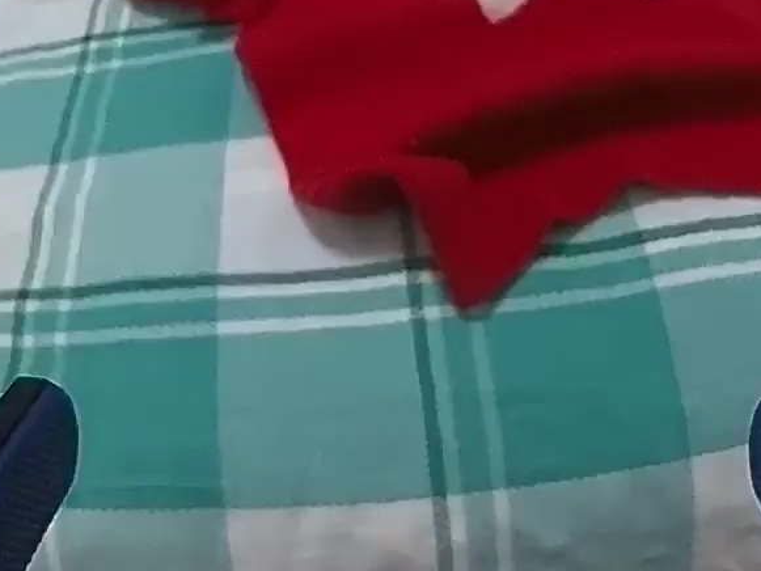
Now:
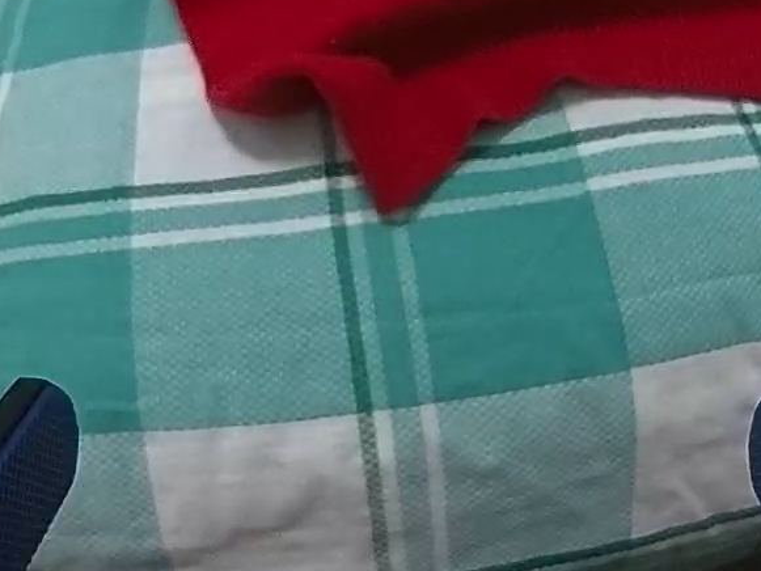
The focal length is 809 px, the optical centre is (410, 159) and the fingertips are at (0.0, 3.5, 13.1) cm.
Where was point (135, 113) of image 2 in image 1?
[220, 203]
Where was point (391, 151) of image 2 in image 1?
[468, 249]
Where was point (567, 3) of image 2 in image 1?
[636, 106]
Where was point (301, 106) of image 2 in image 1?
[383, 205]
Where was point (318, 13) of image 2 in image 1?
[399, 115]
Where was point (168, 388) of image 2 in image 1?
[252, 468]
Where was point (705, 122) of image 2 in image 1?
out of view
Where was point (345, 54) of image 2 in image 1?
[425, 155]
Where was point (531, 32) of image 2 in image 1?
[601, 134]
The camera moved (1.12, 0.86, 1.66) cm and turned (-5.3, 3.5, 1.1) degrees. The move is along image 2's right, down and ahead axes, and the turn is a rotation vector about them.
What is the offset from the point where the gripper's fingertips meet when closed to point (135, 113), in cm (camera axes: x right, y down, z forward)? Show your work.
Match in image 1: (220, 203)
Lens distortion: too large to triangulate
Depth ~ 33.1 cm
Right of the camera ~ -11.7 cm
Down from the camera ~ -2.0 cm
From the fingertips = (right, down, depth) - fingertips = (-11.7, -2.0, 33.1) - (0.0, 3.5, 13.1) = (-11.7, -5.5, 20.0) cm
Between the fingers? no
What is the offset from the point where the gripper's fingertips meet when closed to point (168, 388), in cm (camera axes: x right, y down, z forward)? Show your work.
Match in image 1: (252, 468)
Lens distortion: too large to triangulate
Depth ~ 26.9 cm
Right of the camera ~ -8.6 cm
Down from the camera ~ 8.1 cm
From the fingertips = (right, down, depth) - fingertips = (-8.6, 8.1, 26.9) - (0.0, 3.5, 13.1) = (-8.6, 4.6, 13.8) cm
Between the fingers? no
